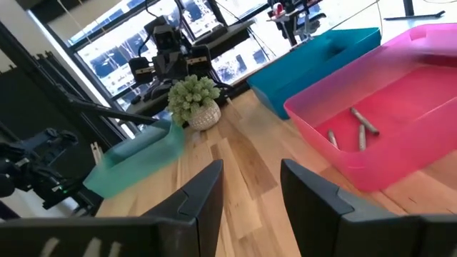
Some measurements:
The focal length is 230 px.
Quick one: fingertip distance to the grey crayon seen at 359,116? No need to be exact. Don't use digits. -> Thirty-one centimetres.
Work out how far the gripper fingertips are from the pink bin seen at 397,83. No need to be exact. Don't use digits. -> Forty centimetres.
